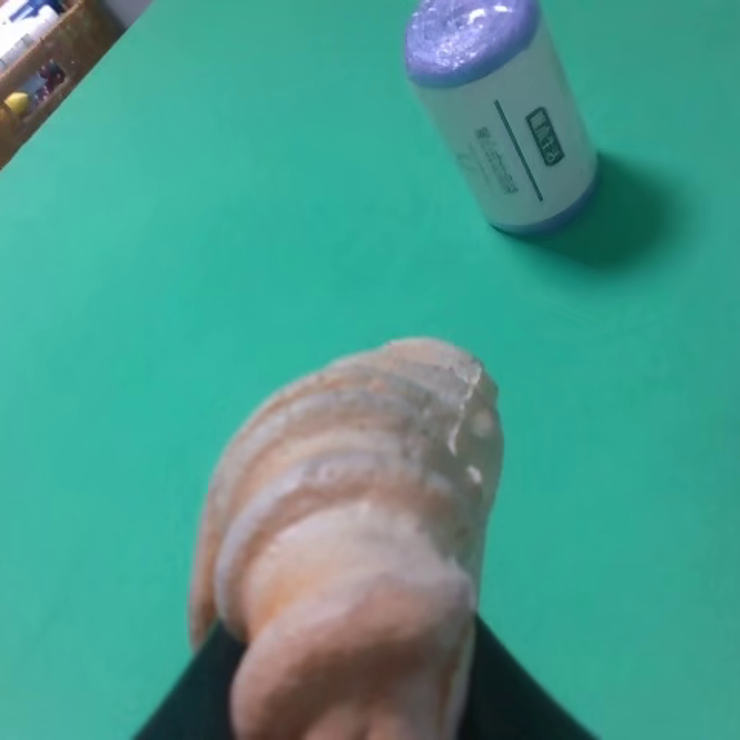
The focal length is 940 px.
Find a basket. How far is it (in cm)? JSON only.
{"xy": [0, 62], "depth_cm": 138.4}
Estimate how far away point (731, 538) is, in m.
0.380
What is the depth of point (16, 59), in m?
1.362
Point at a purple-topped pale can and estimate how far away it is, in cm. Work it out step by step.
Pixel: (507, 116)
Edge pixels: (439, 132), (566, 84)
Apparent span = √((566 - 439)² + (132 - 84)²) = 136 px
True span ≈ 6.1 cm
Depth = focal length · true span / apparent span = 940 · 6.1 / 136 = 42.2 cm
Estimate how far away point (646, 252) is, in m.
0.467
